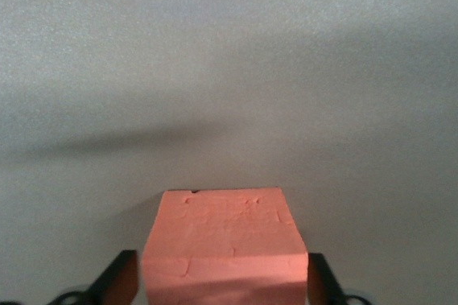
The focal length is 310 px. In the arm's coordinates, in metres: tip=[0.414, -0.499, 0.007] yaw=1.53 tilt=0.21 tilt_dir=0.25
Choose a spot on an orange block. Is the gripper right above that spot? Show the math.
Orange block: at (224, 263)
Going straight down, the gripper lands at: (222, 258)
Gap right in the image ~ 0.001 m
Gap up in the image ~ 0.037 m
Image right, in the arm's axes = (cos(yaw), sin(yaw)) = (cos(1.53), sin(1.53)) = (0.041, 0.999)
Image up, in the arm's axes = (-sin(yaw), cos(yaw)) = (-0.999, 0.041)
Move = gap right * image right + gap up * image up = 0.001 * (0.041, 0.999) + 0.037 * (-0.999, 0.041) = (-0.037, 0.003) m
Goal = tip + move = (0.414, -0.499) + (-0.037, 0.003) = (0.377, -0.496) m
Length of the move = sqrt((-0.037)**2 + 0.003**2) = 0.037 m
Lined up (within 0.02 m)? 0.037 >= 0.02, so no
